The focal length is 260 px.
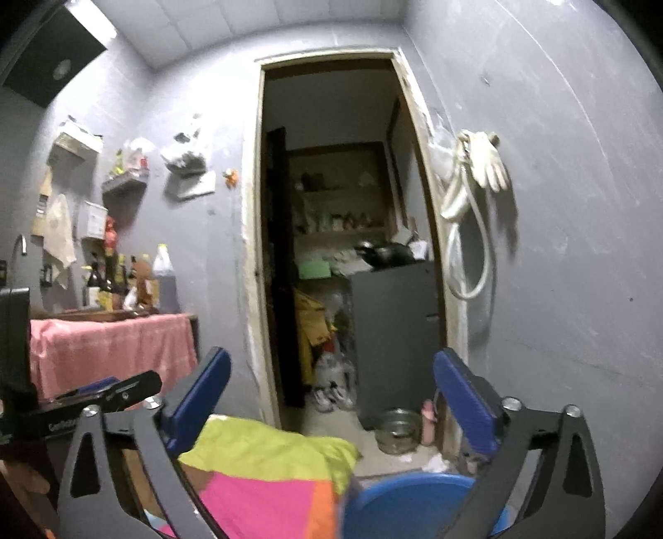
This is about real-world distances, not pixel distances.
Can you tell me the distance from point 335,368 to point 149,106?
2.066 metres

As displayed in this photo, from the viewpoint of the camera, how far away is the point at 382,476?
0.784 meters

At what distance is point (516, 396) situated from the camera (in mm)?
561

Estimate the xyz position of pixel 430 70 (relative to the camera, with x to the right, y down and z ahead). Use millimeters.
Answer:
(476, -962, 829)

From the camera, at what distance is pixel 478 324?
790mm

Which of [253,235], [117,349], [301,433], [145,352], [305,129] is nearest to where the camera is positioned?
[117,349]

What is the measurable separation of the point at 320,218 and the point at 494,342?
1725mm

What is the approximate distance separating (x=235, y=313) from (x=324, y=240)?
139.1cm

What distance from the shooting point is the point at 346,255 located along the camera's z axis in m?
2.132

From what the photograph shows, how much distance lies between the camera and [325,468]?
0.297 meters

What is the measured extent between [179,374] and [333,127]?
2.051 m

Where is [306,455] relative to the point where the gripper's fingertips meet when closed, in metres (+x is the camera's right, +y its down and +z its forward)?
(-0.036, 0.250, 0.204)

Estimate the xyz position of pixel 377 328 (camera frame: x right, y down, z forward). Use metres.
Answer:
(0.233, 0.248, 1.179)

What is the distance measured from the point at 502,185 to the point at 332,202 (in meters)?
1.722

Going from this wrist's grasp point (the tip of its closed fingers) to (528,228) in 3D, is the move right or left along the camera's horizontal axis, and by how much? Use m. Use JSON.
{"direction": "right", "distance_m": 0.538}

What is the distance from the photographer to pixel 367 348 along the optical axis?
117.4cm

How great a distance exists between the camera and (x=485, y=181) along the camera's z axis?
1.822ft

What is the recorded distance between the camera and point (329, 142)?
2131 millimetres

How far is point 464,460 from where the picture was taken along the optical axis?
71.6cm

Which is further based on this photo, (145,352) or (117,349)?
(145,352)

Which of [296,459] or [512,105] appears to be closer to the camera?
[296,459]

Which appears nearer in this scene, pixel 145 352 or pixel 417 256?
pixel 145 352

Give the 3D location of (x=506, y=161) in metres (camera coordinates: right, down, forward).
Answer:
(0.522, -0.336, 0.558)

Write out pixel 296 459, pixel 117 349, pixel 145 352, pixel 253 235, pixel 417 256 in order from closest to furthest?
pixel 296 459
pixel 117 349
pixel 145 352
pixel 253 235
pixel 417 256

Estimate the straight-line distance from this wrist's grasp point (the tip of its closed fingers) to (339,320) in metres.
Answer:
1.721

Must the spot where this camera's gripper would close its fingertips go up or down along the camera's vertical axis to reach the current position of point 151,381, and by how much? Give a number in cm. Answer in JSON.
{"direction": "down", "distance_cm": 4.2}

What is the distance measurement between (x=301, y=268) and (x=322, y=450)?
5.621ft
